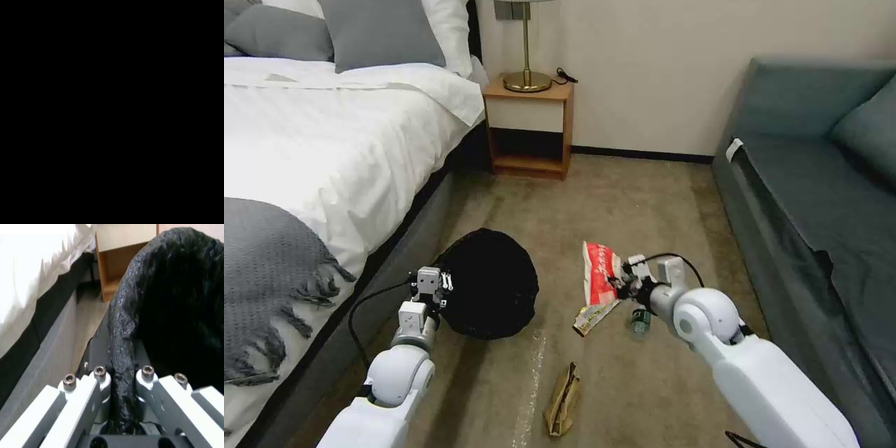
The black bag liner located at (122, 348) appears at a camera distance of ten centimetres.
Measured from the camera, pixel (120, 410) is nine centimetres away.
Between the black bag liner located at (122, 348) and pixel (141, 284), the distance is five centimetres.
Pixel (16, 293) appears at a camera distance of twenty-eight centimetres.
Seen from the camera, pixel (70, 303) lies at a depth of seventy-six centimetres.
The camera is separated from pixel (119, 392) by nine centimetres.
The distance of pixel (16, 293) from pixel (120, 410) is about twenty-nine centimetres.
